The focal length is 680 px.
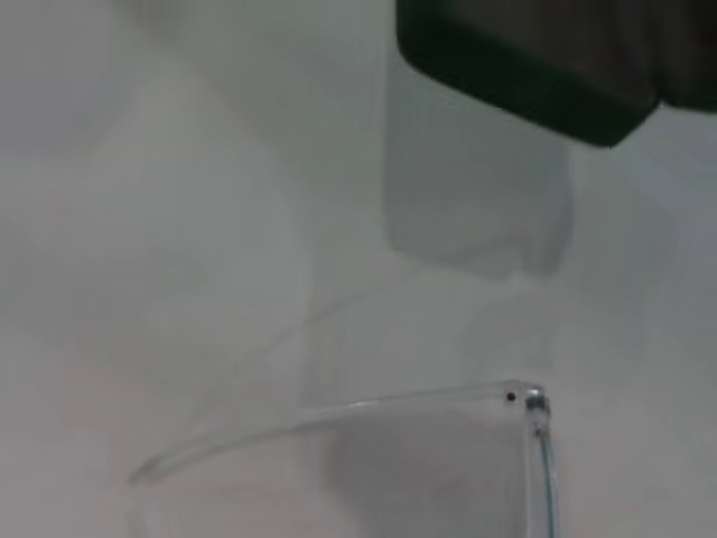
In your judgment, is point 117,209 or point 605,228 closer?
point 117,209

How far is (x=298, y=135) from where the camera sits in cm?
31.6

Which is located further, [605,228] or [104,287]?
[605,228]

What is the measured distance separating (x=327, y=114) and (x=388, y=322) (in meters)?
0.103

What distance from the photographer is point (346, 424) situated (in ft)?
0.973

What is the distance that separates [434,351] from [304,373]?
6.4 centimetres

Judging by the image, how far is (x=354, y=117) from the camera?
328mm

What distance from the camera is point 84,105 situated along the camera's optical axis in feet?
0.940

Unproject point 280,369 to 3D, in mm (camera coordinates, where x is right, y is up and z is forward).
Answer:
(-37, -42, 291)

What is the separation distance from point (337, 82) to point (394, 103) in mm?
30

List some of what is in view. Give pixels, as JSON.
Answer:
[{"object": "small metal hinge", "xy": [536, 401]}]

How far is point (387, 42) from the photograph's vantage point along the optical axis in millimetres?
342

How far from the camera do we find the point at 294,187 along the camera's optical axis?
31.0cm

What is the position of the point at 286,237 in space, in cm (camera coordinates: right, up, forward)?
(-3.6, 1.5, 30.3)

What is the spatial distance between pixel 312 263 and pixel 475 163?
0.345 ft

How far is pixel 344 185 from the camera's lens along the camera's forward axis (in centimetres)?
31.9

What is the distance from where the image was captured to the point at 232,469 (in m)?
0.277
